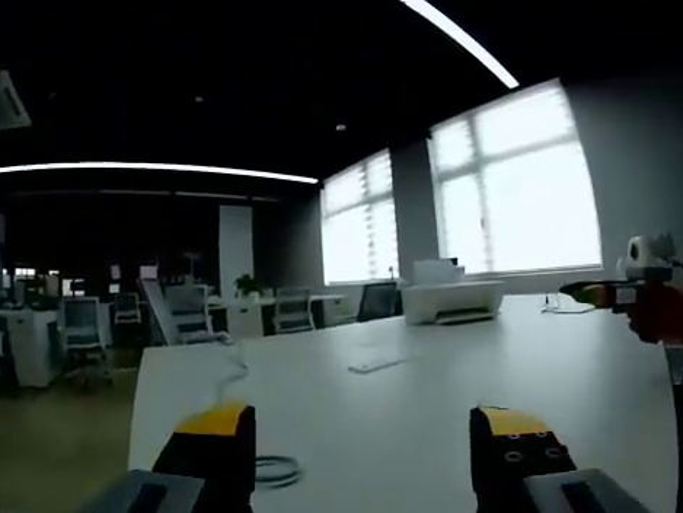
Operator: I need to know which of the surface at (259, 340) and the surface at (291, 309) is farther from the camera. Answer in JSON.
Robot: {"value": "surface at (291, 309)"}
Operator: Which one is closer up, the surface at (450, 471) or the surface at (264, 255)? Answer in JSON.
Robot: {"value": "surface at (450, 471)"}
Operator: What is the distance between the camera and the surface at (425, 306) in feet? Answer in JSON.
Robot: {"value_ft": 3.9}
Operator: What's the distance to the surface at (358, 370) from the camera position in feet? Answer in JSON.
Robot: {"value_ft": 2.0}
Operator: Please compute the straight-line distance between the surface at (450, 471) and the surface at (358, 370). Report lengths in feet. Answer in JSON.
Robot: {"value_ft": 1.3}
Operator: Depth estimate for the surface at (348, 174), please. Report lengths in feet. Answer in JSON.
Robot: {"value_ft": 14.7}
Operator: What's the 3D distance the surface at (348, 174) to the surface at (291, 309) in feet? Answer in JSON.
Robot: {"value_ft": 7.3}
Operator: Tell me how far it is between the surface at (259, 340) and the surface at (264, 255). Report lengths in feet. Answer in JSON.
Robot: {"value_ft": 16.8}
